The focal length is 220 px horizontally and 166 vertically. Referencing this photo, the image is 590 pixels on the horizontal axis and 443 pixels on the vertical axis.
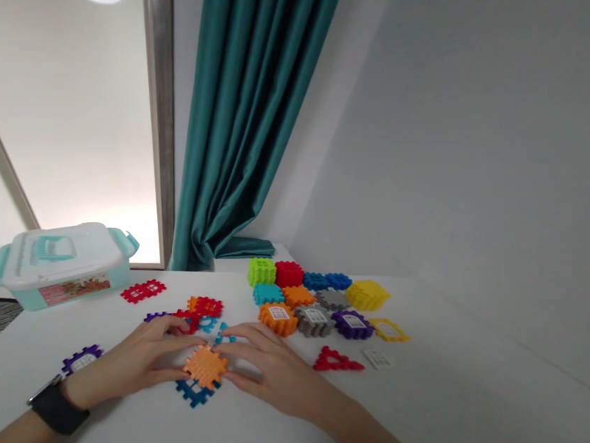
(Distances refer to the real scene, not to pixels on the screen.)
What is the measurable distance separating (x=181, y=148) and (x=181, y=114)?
0.535 feet

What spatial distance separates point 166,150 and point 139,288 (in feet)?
2.494

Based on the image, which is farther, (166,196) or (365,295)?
(166,196)

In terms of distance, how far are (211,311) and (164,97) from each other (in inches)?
37.48

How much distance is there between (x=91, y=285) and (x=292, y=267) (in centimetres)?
43.6

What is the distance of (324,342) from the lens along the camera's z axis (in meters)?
0.432

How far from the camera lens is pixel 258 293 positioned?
1.526ft

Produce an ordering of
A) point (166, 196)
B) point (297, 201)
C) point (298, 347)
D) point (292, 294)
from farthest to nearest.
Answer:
1. point (297, 201)
2. point (166, 196)
3. point (292, 294)
4. point (298, 347)

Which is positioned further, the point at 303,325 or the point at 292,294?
the point at 292,294

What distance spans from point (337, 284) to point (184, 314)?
37.3cm

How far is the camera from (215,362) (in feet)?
0.909

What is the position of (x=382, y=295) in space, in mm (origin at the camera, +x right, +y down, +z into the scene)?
(161, 199, 550)

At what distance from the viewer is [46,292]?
0.849 ft

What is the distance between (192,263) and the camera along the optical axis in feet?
3.681

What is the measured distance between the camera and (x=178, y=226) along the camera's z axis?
89.0cm

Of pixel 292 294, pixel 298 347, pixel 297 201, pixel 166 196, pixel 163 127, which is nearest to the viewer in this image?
pixel 298 347

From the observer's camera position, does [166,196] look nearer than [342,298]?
No

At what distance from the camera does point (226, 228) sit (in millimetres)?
1060

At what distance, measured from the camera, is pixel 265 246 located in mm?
1145

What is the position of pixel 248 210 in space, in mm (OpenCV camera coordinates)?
(-197, -68, 1010)

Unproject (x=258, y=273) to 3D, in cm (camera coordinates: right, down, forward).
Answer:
(-7.5, 15.3, 49.5)

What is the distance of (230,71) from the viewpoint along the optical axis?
25.64 inches

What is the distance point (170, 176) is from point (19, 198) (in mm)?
815
